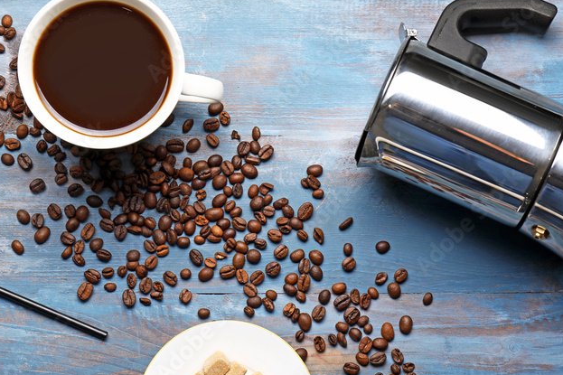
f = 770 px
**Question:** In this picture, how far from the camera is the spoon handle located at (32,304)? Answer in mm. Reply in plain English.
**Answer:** The camera is separated from the spoon handle located at (32,304) by 498 millimetres.

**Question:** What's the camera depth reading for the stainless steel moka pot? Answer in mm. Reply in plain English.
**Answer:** The camera sees the stainless steel moka pot at a depth of 451 millimetres.

